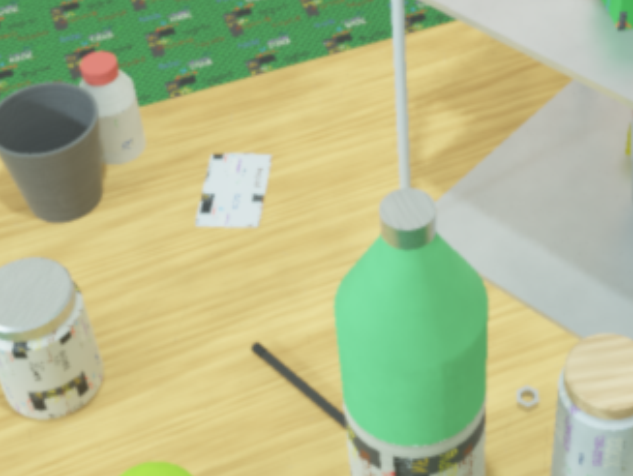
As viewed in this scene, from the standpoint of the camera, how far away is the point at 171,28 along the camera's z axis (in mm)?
2697

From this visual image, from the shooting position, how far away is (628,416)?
2.584ft

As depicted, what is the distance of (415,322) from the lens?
2.279 feet

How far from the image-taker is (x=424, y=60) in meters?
1.222

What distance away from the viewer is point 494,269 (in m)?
1.036

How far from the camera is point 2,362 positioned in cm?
93.7

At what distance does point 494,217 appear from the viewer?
1073 mm

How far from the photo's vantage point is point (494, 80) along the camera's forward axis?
3.925 ft

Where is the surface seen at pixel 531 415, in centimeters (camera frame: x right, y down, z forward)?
(15.8, 13.0, 95.1)

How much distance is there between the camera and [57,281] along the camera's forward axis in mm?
933
